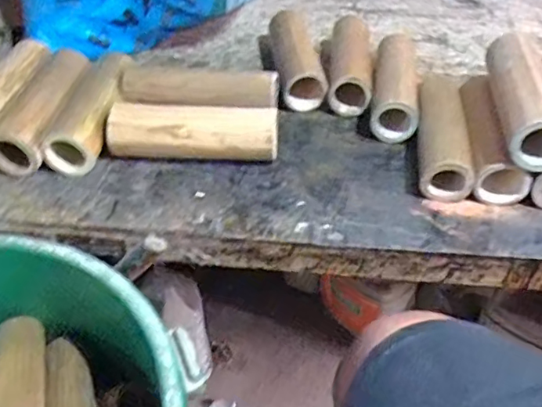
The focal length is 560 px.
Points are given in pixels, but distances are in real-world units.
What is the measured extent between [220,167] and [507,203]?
29.9 cm

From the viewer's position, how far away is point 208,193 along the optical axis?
1.893 feet

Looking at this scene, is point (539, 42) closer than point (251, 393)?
Yes

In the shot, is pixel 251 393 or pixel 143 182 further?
pixel 251 393

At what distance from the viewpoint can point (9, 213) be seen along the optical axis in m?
0.555

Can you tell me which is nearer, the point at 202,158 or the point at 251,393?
the point at 202,158

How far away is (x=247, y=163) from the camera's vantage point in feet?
1.985

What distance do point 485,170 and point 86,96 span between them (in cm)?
44.2

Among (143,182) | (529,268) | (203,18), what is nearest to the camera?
(529,268)

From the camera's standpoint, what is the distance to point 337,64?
72.5 centimetres

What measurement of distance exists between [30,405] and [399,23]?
2.384 feet

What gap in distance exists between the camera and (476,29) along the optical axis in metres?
0.870

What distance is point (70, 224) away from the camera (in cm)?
54.7

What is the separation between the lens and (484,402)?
38.1 cm

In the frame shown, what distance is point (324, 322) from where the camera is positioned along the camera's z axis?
3.565 feet

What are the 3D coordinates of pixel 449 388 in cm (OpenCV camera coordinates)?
(12.6, 13.1, 39.5)

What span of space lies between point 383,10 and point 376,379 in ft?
2.232

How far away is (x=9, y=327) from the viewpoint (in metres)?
0.581

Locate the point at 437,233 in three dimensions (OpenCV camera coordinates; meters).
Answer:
(0.160, 0.029, 0.535)

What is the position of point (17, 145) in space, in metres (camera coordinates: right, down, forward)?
(-0.260, -0.060, 0.570)

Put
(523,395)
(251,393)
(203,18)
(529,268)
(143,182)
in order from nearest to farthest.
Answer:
1. (523,395)
2. (529,268)
3. (143,182)
4. (203,18)
5. (251,393)

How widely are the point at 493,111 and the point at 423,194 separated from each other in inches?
4.53

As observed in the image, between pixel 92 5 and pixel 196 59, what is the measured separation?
0.150 meters
